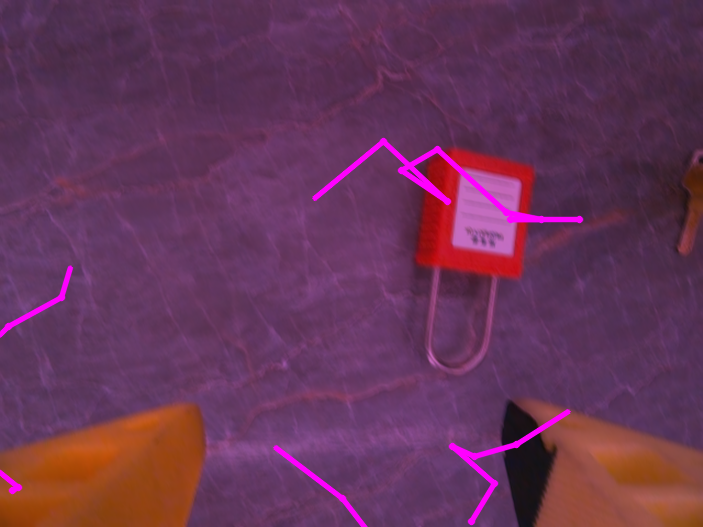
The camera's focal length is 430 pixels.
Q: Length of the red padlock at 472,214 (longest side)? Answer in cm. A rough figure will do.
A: Around 9 cm.
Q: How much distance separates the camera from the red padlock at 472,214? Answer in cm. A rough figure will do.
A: Around 16 cm.
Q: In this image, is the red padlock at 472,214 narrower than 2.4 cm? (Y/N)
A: N.
